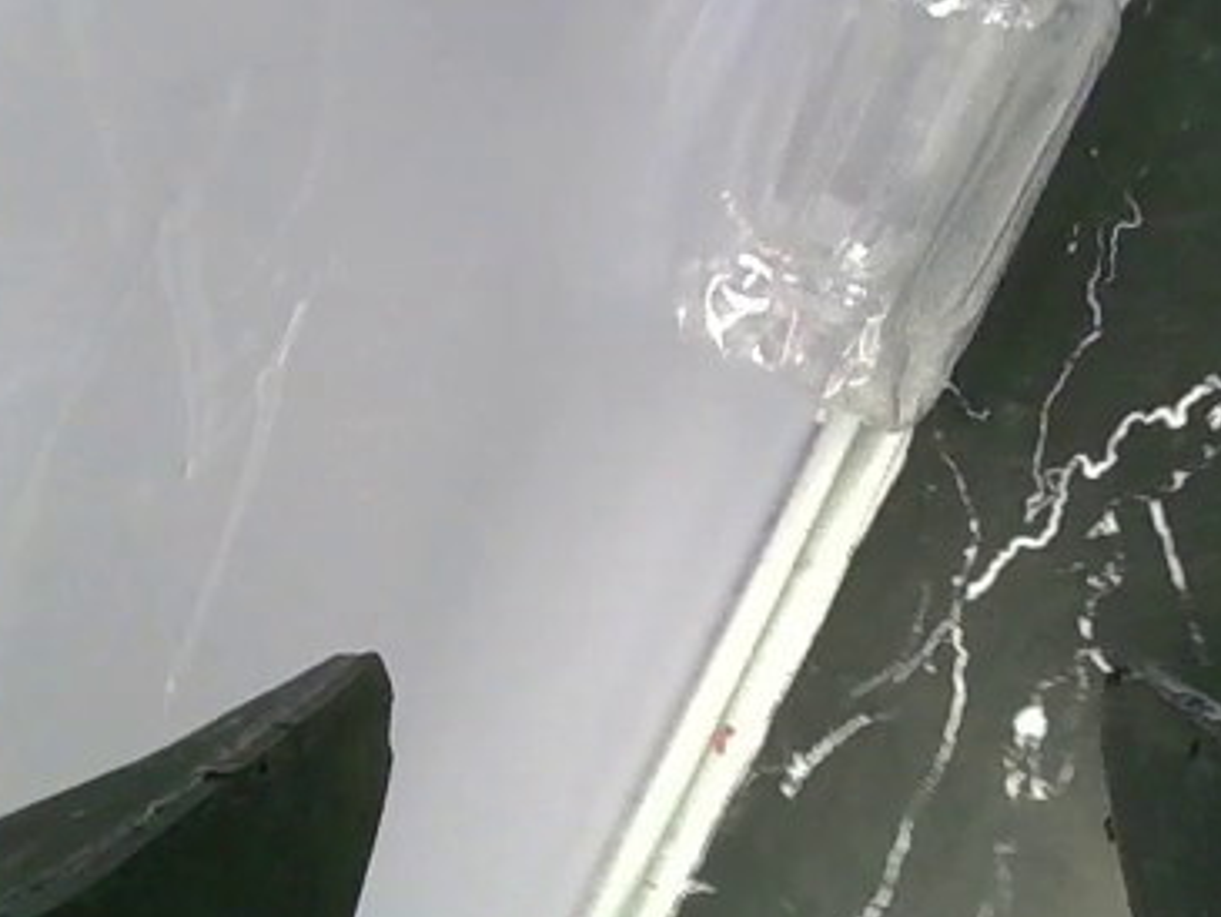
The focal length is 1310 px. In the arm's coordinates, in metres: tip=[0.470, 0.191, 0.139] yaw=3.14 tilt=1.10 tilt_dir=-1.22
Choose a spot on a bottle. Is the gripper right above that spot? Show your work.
Bottle: pixel (891, 152)
Going straight down, the gripper lands at: (1100, 689)
Error right in the image ≈ -0.017 m
Error up in the image ≈ 0.093 m
Image right, in the arm's axes = (cos(yaw), sin(yaw)) = (cos(3.14), sin(3.14)) = (-1.000, 0.002)
Image up, in the arm's axes = (-sin(yaw), cos(yaw)) = (-0.002, -1.000)
Move = error right * image right + error up * image up = -0.017 * (-1.000, 0.002) + 0.093 * (-0.002, -1.000) = (0.017, -0.093) m
Goal = tip + move = (0.470, 0.191) + (0.017, -0.093) = (0.487, 0.098) m
Length of the move = sqrt(0.017^2 + (-0.093)^2) = 0.095 m
Lined up (within 0.02 m)? 0.095 >= 0.02, so no
